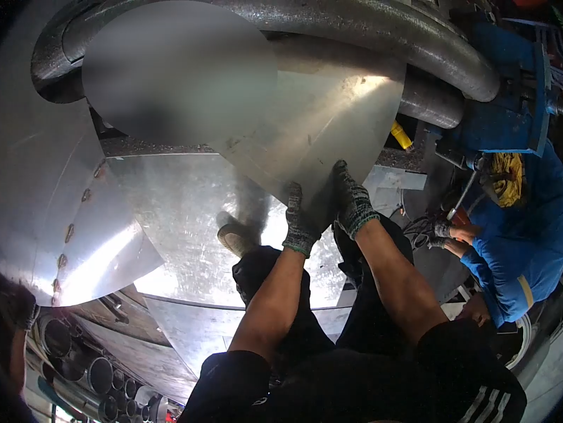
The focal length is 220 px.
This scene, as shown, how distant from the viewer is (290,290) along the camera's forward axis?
1.368 ft

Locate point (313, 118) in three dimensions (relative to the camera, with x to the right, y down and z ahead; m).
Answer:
(0.066, -0.193, 0.417)

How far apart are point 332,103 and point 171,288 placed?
117.0cm

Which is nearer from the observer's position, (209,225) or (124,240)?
(124,240)

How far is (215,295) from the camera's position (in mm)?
1078

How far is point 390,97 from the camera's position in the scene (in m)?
0.401

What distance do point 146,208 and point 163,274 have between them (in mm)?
396

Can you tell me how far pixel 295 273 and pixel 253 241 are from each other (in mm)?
493

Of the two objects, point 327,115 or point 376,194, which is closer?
point 327,115

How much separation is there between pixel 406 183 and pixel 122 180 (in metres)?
1.240

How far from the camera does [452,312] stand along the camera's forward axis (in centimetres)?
108.3

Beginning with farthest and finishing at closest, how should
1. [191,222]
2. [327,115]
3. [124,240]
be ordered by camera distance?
[191,222]
[124,240]
[327,115]

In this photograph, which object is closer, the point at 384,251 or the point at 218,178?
the point at 384,251

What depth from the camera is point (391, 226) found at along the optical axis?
451 millimetres

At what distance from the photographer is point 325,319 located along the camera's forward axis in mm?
1269

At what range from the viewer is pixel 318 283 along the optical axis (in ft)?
3.583

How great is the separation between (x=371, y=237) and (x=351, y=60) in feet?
1.222

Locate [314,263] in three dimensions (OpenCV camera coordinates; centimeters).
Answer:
(16.0, 25.5, 103.3)

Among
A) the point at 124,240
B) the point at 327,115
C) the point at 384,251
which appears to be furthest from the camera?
the point at 124,240

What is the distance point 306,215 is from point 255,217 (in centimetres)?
43.2

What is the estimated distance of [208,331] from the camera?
1.303 metres

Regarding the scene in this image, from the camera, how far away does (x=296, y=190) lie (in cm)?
44.7

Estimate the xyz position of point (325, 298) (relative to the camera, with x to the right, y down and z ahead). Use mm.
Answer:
(245, 495, 1131)
